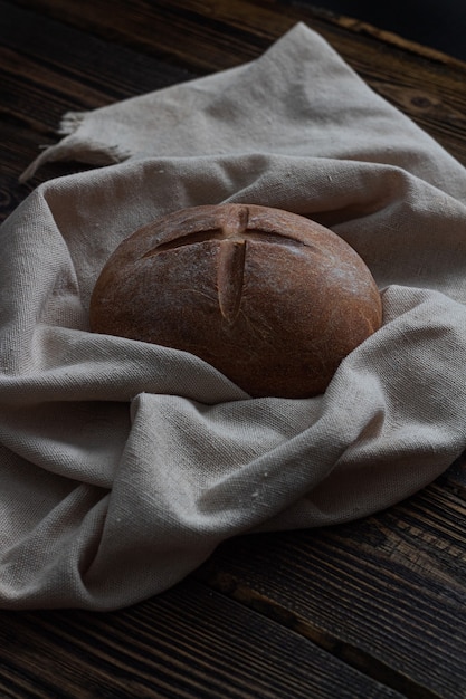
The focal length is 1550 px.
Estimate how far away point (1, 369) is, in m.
1.046
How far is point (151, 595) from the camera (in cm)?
97.3
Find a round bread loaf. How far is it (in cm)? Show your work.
Position in the image: (243, 296)
Edge pixels: (102, 271), (381, 318)
Span in pixels = √((381 − 102)² + (318 − 271)²) = 283 px
Physical span ≈ 19.0 cm
Depth = focal length × physical span ÷ span in pixels = 1550 × 19.0 ÷ 283 = 104.1 cm
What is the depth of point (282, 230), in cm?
106.9
